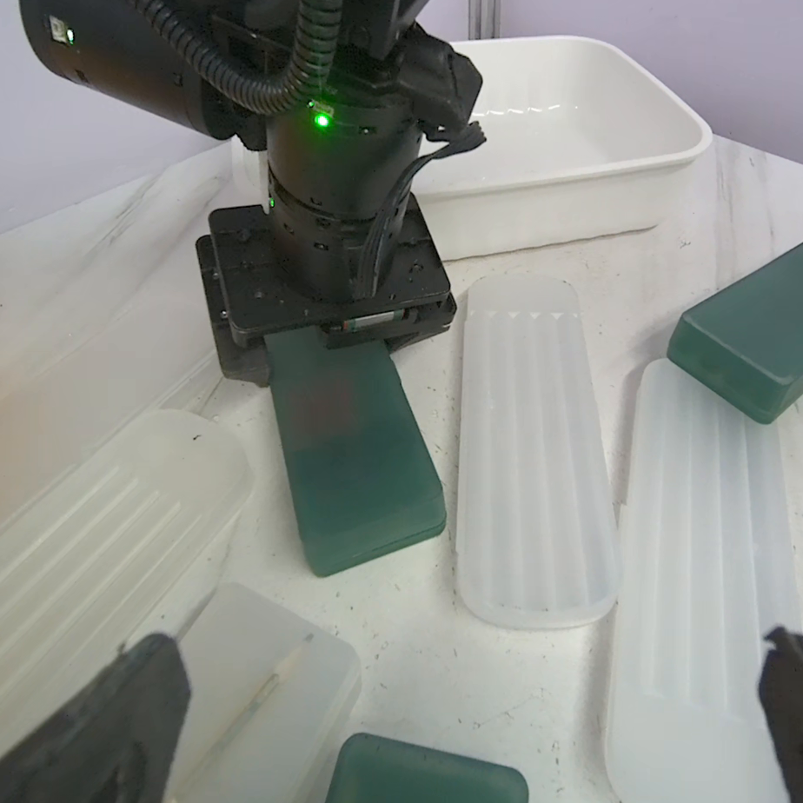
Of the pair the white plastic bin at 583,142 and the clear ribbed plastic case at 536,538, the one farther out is the white plastic bin.
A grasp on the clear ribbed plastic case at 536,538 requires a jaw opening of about 7.8 centimetres.
